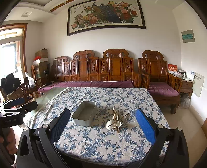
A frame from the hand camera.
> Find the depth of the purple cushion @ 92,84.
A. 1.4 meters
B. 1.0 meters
A
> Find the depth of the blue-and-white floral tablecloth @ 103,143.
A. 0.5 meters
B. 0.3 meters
B
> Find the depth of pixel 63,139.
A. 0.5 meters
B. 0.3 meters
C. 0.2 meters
B
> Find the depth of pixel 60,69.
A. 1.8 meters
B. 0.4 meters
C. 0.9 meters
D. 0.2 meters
A
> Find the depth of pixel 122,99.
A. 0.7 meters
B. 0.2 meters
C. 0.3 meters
A
